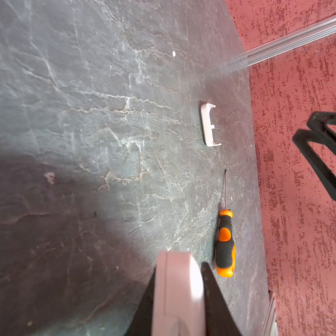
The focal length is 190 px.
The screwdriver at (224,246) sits 0.17 meters from the gripper's fingertips.
